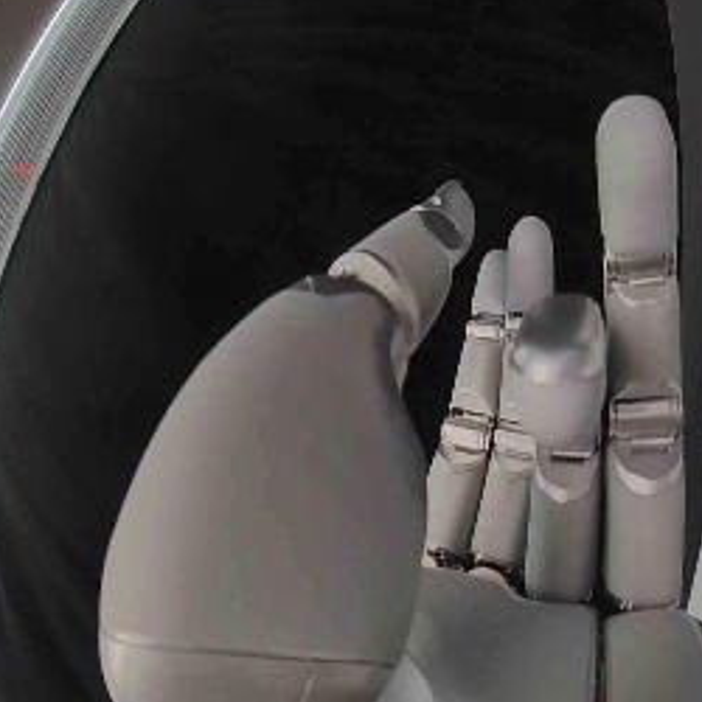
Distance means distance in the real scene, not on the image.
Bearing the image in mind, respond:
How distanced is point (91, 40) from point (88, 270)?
801mm

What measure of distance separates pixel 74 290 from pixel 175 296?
358 mm

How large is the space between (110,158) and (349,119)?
67.9cm

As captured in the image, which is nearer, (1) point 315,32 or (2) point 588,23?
(2) point 588,23

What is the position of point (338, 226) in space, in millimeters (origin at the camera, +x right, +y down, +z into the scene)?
(-23, -170, 640)

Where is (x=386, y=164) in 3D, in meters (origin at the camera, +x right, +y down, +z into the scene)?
(0.058, -0.263, 0.642)

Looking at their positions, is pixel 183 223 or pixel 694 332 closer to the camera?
pixel 694 332

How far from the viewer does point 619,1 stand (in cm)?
58.3

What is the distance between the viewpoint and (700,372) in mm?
226

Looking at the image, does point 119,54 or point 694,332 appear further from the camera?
point 119,54

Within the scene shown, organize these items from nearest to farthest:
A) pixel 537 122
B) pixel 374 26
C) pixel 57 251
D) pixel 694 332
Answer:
1. pixel 694 332
2. pixel 537 122
3. pixel 374 26
4. pixel 57 251

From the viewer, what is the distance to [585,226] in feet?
1.729

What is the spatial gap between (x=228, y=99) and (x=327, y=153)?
1.011ft

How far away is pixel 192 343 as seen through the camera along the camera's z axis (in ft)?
2.210

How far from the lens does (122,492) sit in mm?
657

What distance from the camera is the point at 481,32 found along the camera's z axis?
0.650 m

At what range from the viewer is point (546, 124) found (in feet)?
1.894

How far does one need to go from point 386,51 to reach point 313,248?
381mm

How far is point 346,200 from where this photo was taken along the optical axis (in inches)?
25.47

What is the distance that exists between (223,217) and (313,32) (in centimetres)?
41.0

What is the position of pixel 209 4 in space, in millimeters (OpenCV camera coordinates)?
(-440, -811, 922)

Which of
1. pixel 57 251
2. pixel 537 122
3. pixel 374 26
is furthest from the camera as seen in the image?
pixel 57 251

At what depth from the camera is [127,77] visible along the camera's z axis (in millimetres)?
961
